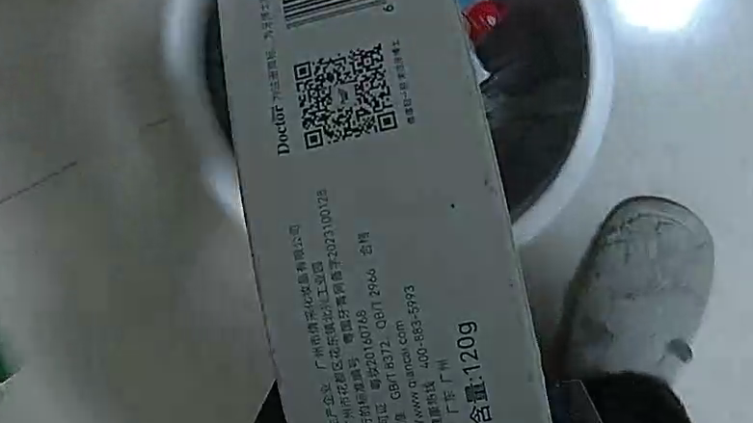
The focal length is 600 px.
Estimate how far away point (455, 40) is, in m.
0.098
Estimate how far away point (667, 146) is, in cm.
51.2
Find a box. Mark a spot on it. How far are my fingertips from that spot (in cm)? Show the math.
Where the fingertips would meet: at (434, 404), depth ≈ 12.9 cm
Box: at (375, 210), depth ≈ 9.8 cm
Forward = object depth - fingertip depth = 9.8 - 12.9 = -3.1 cm
Right of the fingertips ≈ -1.0 cm
Down from the fingertips ≈ -4.1 cm
Straight-line distance = sqrt(forward^2 + right^2 + down^2) = sqrt((-3.1)^2 + (-1.0)^2 + (-4.1)^2) = 5.2 cm
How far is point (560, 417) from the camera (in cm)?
10.0
